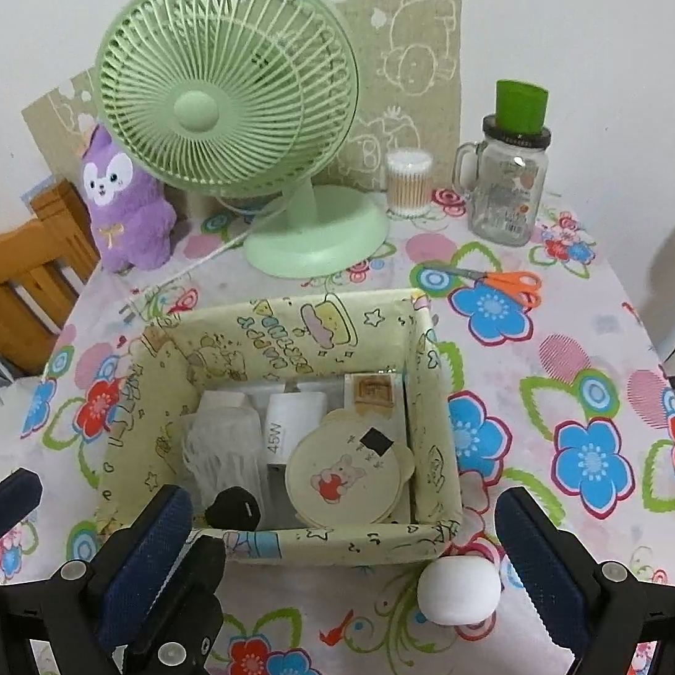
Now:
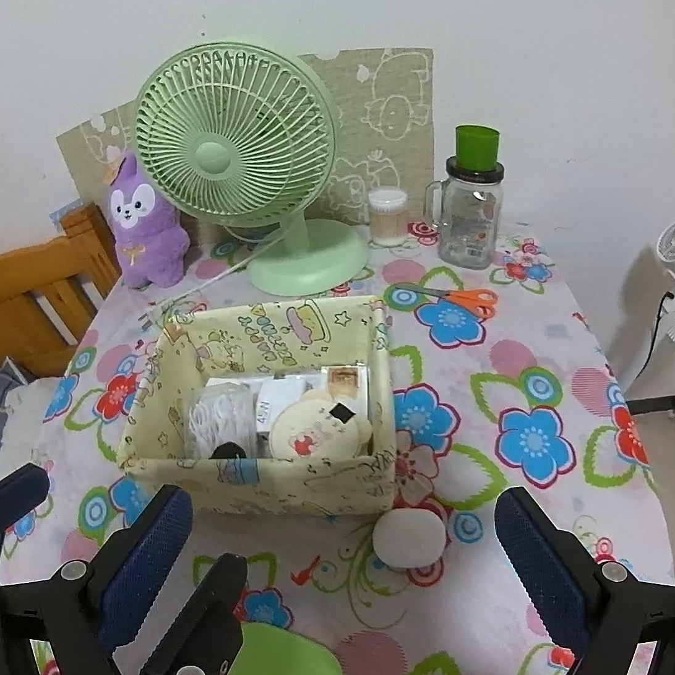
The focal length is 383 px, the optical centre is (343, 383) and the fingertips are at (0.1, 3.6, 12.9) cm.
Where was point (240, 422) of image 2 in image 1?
[247, 455]
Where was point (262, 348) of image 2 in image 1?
[268, 353]
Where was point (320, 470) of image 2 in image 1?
[359, 531]
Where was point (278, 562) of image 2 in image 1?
[303, 619]
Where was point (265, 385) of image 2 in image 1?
[275, 400]
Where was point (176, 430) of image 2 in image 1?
[167, 463]
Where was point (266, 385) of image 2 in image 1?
[276, 401]
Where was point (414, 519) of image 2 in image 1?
[466, 569]
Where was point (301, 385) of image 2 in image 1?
[321, 403]
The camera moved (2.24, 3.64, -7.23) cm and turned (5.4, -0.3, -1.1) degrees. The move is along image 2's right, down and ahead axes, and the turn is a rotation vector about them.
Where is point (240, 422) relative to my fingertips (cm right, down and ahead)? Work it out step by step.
Match in image 1: (247, 455)
Lens distortion: small
Corrected for the turn = (247, 455) rotated by (-5.4, 0.3, 1.1) degrees = (245, 491)
Disparity in y = 491 - 422 = 69 px
Pixels from centre = 491 - 383 = 108 px
Depth = (focal length * move down - pixels from centre * move ahead) / disparity = (383 * 3.64 - 108 * (-7.23)) / 69 = (1394.12 - (-780.84)) / 69 = 2174.96 / 69 = 31.5 cm
Right of the camera ≈ -8.6 cm
Down from the camera ≈ 3.3 cm
Offset = (right, down, depth) - fingertips = (-8.6, 3.3, 31.5) - (0.1, 3.6, 12.9) = (-8.7, -0.3, 18.6) cm
Between the fingers? no
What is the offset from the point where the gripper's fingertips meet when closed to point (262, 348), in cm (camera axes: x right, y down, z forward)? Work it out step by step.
Match in image 1: (268, 353)
Lens distortion: small
Corrected for the turn = (268, 353) rotated by (-5.4, 0.3, 1.1) degrees = (271, 388)
Disparity in y = 388 - 348 = 40 px
Pixels from centre = 388 - 383 = 5 px
Depth = (focal length * move down - pixels from centre * move ahead) / disparity = (383 * 3.64 - 5 * (-7.23)) / 40 = (1394.12 - (-36.15)) / 40 = 1430.27 / 40 = 35.8 cm
Right of the camera ≈ -7.7 cm
Down from the camera ≈ -3.4 cm
Offset = (right, down, depth) - fingertips = (-7.7, -3.4, 35.8) - (0.1, 3.6, 12.9) = (-7.8, -7.0, 22.9) cm
Between the fingers? no
